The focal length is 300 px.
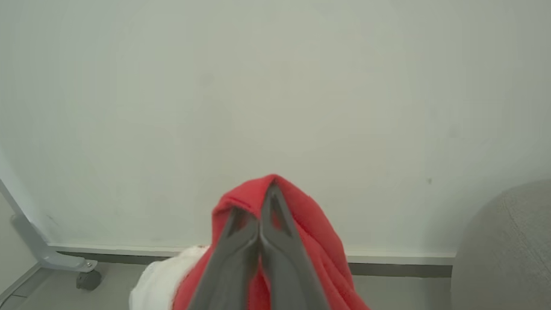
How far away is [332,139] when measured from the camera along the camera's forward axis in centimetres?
56.0

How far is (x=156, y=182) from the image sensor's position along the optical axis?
2.377ft

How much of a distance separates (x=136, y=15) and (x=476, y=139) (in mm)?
627

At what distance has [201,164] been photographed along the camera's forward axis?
0.662m

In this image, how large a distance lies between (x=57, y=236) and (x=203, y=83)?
826mm

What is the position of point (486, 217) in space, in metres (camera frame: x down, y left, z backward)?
(0.082, -0.279, -0.386)

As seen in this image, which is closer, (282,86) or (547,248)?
(547,248)

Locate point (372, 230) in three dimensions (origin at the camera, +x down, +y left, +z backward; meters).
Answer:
(0.162, -0.207, -0.625)

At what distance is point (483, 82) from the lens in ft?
1.500

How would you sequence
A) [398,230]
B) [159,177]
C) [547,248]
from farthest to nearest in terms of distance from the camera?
[159,177] > [398,230] > [547,248]

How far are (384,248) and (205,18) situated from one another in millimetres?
575

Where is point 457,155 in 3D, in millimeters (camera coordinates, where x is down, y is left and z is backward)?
(0, -313, -513)

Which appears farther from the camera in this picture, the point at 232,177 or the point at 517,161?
the point at 232,177

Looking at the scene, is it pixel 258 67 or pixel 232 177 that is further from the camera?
pixel 232 177

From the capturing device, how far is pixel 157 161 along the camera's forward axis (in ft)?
2.270

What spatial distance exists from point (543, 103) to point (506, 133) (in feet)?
0.207

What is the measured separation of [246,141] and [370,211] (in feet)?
0.960

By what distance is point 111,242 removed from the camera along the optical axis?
0.891m

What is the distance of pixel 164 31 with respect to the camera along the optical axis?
0.549m

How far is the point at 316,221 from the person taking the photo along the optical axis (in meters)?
0.126

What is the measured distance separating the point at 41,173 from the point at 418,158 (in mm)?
969

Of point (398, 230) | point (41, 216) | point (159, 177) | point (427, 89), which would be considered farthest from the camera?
point (41, 216)

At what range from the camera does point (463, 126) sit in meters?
0.490
